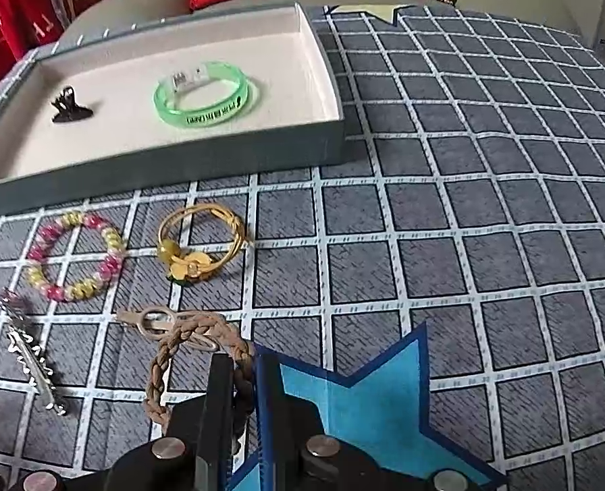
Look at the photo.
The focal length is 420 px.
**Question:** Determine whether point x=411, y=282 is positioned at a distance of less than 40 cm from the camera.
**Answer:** yes

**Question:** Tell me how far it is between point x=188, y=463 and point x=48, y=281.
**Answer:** 20.4 cm

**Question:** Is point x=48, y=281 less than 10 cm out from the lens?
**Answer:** no

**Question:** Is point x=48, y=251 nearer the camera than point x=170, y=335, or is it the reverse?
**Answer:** point x=170, y=335

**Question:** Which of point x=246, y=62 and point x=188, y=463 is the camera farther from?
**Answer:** point x=246, y=62

